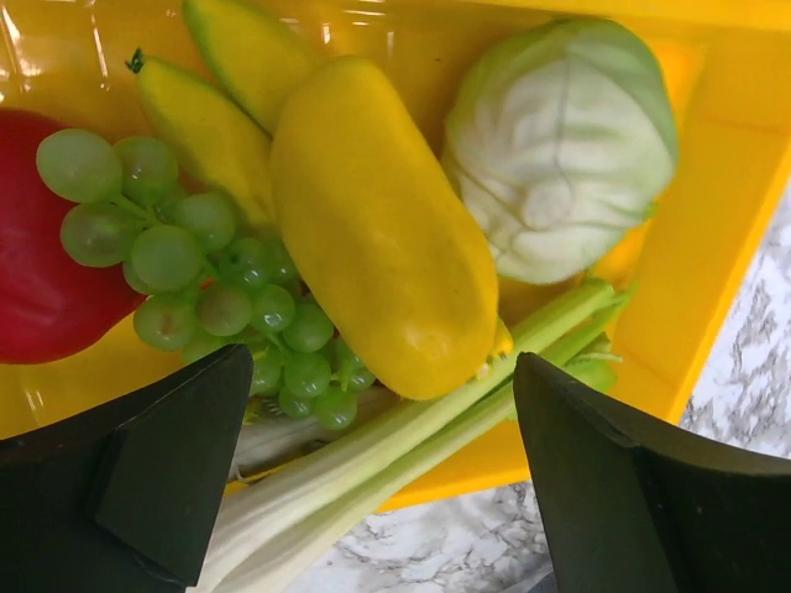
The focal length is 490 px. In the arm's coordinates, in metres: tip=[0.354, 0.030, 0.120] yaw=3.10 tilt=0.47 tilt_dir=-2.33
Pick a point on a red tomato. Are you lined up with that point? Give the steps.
Red tomato: pixel (58, 305)
Where the gripper would land: (365, 337)
Gap right in the image ≈ -0.091 m
Gap up in the image ≈ 0.016 m
Image right, in the arm's axes = (cos(yaw), sin(yaw)) = (cos(3.10), sin(3.10)) = (-0.999, 0.042)
Image up, in the arm's axes = (-sin(yaw), cos(yaw)) = (-0.042, -0.999)
Move = gap right × image right + gap up × image up = -0.091 × (-0.999, 0.042) + 0.016 × (-0.042, -0.999) = (0.090, -0.020) m
Goal = tip + move = (0.354, 0.030) + (0.090, -0.020) = (0.444, 0.010) m
Length of the move = √(0.090² + (-0.020)²) = 0.092 m
Lined up (within 0.02 m)? 0.092 ≥ 0.02, so no
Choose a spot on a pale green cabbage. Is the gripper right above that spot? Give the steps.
Pale green cabbage: pixel (559, 159)
Where the gripper would land: (365, 337)
Gap right in the image ≈ 0.065 m
Gap up in the image ≈ 0.054 m
Image right, in the arm's axes = (cos(yaw), sin(yaw)) = (cos(3.10), sin(3.10)) = (-0.999, 0.042)
Image up, in the arm's axes = (-sin(yaw), cos(yaw)) = (-0.042, -0.999)
Move = gap right × image right + gap up × image up = 0.065 × (-0.999, 0.042) + 0.054 × (-0.042, -0.999) = (-0.067, -0.051) m
Goal = tip + move = (0.354, 0.030) + (-0.067, -0.051) = (0.287, -0.021) m
Length of the move = √((-0.067)² + (-0.051)²) = 0.084 m
Lined up (within 0.02 m)? 0.084 ≥ 0.02, so no
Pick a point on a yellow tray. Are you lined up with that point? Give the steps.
Yellow tray: pixel (723, 50)
Where the gripper would land: (365, 337)
Gap right in the image ≈ 0.202 m
Gap up in the image ≈ 0.080 m
Image right, in the arm's axes = (cos(yaw), sin(yaw)) = (cos(3.10), sin(3.10)) = (-0.999, 0.042)
Image up, in the arm's axes = (-sin(yaw), cos(yaw)) = (-0.042, -0.999)
Move = gap right × image right + gap up × image up = 0.202 × (-0.999, 0.042) + 0.080 × (-0.042, -0.999) = (-0.205, -0.071) m
Goal = tip + move = (0.354, 0.030) + (-0.205, -0.071) = (0.149, -0.041) m
Length of the move = √((-0.205)² + (-0.071)²) = 0.217 m
Lined up (within 0.02 m)? 0.217 ≥ 0.02, so no
